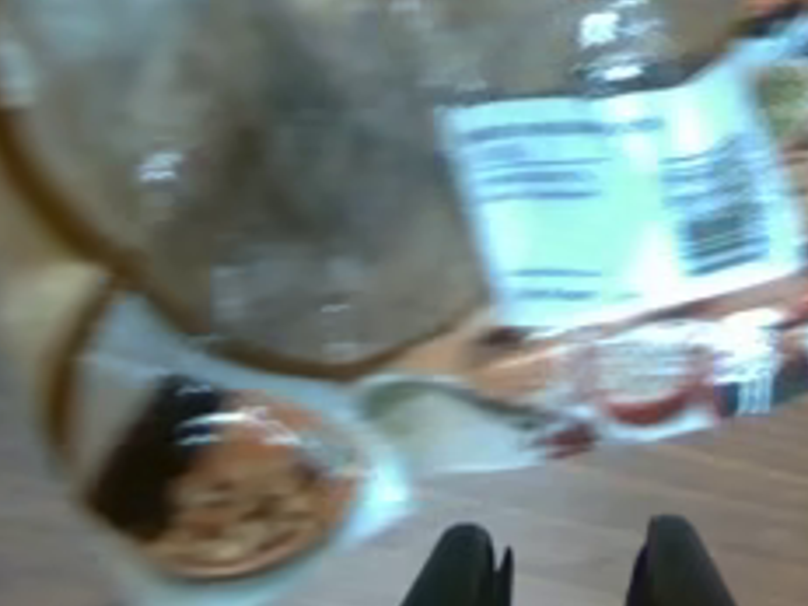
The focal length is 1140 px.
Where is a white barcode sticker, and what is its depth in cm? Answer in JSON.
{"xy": [634, 215], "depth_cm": 16.9}
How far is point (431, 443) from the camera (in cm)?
19.1
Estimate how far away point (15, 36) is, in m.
0.155
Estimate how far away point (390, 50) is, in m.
0.164
